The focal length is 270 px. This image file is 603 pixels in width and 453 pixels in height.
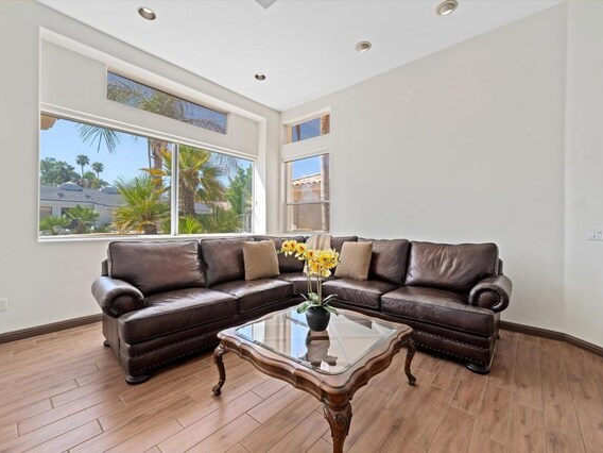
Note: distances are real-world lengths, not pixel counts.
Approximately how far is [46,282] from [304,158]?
12.5ft

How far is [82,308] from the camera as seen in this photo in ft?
9.68

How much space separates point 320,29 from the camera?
292 cm

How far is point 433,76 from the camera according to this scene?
10.9 ft

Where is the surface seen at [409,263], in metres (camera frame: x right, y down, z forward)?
(1.21, 0.41, 3.01)

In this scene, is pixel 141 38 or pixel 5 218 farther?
pixel 141 38

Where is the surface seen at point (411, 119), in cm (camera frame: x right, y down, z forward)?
(144, -139, 350)

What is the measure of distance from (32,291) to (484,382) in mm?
4011

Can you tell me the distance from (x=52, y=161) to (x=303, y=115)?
11.5 ft

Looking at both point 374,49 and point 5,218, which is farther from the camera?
point 374,49

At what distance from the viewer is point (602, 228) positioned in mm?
2305

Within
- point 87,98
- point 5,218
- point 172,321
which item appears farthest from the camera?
point 87,98

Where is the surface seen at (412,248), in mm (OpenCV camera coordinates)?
(1261, 248, 3044)

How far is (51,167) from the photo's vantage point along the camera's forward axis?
113 inches

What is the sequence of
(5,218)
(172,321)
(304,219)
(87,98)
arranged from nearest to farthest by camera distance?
(172,321)
(5,218)
(87,98)
(304,219)

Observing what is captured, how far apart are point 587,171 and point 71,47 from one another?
523 cm

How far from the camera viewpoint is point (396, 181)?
12.0 feet

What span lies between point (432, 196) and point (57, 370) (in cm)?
397

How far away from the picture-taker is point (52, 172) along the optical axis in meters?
2.86

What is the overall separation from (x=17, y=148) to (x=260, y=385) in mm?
3086

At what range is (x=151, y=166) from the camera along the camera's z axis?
3.62 m

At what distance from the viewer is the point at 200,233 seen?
4.09 m

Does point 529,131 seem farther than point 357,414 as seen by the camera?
Yes
